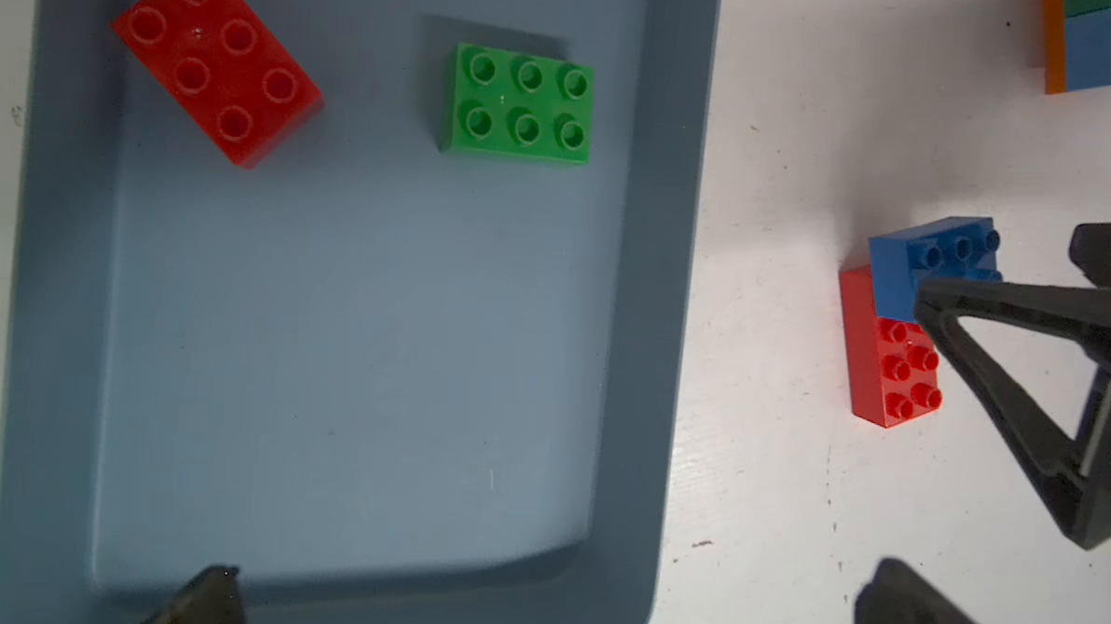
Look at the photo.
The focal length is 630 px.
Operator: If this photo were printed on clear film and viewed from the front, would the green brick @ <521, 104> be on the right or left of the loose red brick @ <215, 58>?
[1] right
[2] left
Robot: [1] right
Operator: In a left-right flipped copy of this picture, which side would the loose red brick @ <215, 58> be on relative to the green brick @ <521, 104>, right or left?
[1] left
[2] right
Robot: [2] right
